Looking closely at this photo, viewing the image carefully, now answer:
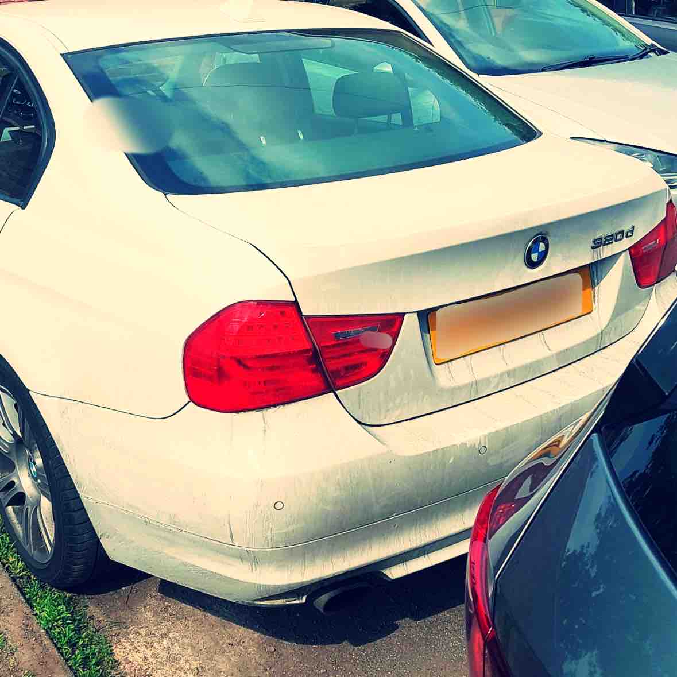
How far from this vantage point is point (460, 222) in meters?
2.34

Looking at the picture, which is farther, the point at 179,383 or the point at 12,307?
the point at 12,307

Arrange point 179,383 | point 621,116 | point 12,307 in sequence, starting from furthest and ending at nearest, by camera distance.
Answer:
point 621,116, point 12,307, point 179,383

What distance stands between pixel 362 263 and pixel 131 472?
75cm

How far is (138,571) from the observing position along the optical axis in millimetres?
3000

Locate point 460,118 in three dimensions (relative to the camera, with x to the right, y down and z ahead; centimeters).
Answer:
(39, -71, 311)

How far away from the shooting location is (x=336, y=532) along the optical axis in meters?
2.26

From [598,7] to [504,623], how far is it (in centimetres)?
577

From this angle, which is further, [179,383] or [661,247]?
[661,247]

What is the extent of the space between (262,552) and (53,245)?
987 millimetres

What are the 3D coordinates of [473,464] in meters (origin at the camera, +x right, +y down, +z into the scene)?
(0.33, 0.31, 2.37)

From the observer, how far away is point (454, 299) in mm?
2307

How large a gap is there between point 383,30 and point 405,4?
2.14 m

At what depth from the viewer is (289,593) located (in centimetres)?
234

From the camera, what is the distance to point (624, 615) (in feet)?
4.09

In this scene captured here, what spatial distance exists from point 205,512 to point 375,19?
7.53 ft

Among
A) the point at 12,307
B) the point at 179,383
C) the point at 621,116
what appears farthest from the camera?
the point at 621,116

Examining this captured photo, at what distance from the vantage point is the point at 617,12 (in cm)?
879

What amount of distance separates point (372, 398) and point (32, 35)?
5.37ft

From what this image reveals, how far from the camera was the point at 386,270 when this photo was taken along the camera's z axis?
7.23 feet

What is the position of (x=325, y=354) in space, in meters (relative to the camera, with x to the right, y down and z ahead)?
(-0.03, 0.04, 2.19)

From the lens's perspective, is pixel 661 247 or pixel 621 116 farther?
pixel 621 116

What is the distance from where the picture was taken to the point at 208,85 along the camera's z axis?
2889 mm
